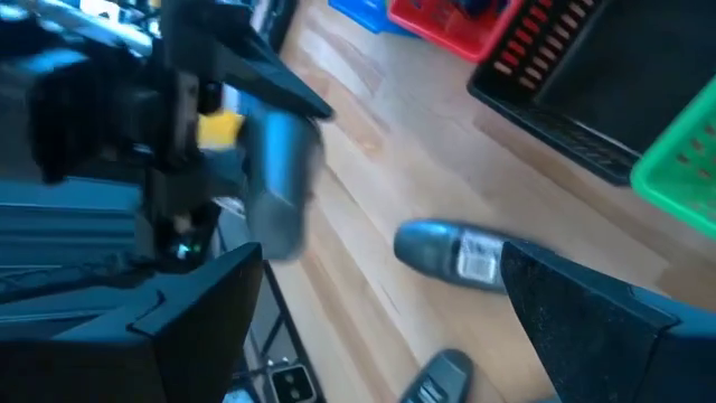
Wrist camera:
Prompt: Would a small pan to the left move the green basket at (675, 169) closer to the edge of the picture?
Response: yes

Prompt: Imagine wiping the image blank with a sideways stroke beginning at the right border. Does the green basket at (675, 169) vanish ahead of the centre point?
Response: yes

